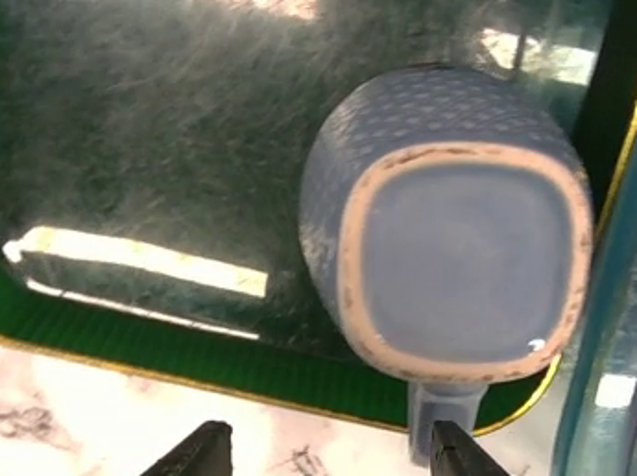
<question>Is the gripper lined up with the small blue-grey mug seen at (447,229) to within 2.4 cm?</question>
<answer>no</answer>
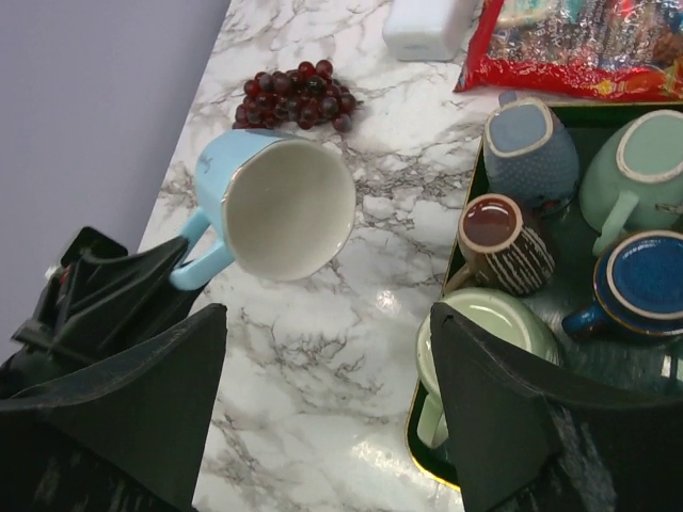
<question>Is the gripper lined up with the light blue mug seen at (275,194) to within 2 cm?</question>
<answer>no</answer>
